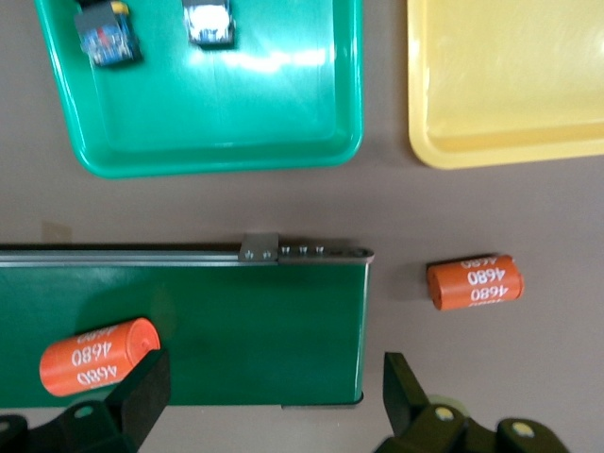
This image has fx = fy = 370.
Toward which side of the photo does the yellow tray at pixel (506, 75) have to be moved to sit in line with the gripper?
Left
In this image, should the gripper shift left or right to widen the gap between itself and the green tray at pixel (274, 101)?
Right
From the camera's view, is my hand to the right of the orange cylinder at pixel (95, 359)?
Yep
